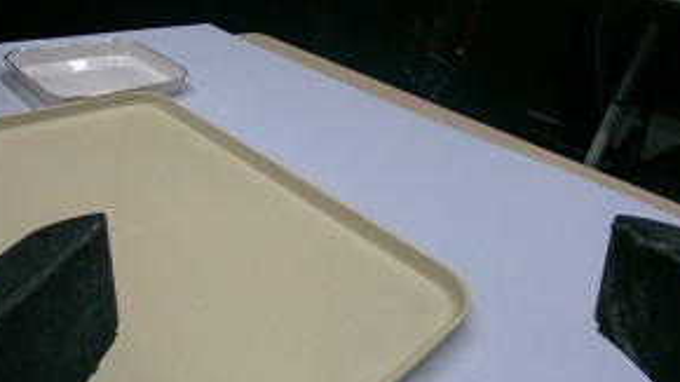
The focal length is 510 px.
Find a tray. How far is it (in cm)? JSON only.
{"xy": [99, 66], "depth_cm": 58.3}
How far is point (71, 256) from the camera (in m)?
0.074
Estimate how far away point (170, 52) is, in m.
0.657
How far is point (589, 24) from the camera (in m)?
1.706
